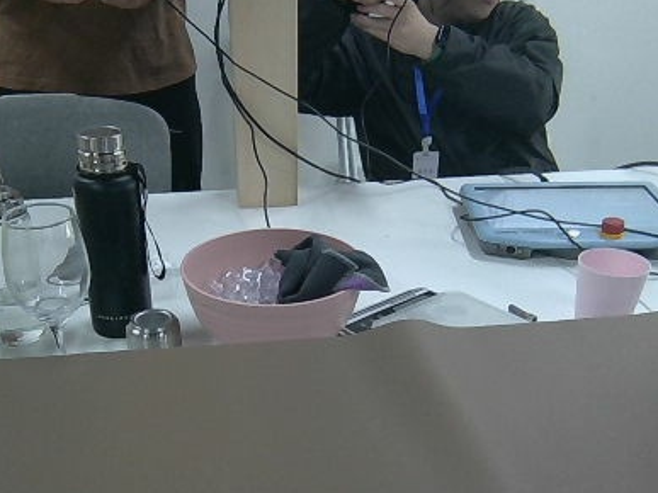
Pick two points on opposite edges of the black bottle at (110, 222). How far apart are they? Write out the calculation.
Actual size ~ 22.8 cm
Edge pixels: (106, 126), (116, 337)
Apparent size = sqrt((116 - 106)**2 + (337 - 126)**2) = 211 px
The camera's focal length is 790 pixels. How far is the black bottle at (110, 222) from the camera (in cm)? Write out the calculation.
Distance from the camera = focal length * actual size / apparent size = 790 * 22.8 / 211 = 85.4 cm
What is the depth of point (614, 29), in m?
2.572
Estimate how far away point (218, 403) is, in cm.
60.6
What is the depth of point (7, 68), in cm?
146.7
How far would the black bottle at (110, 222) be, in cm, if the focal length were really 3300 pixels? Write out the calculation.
Distance from the camera = focal length * actual size / apparent size = 3300 * 22.8 / 211 = 356.6 cm
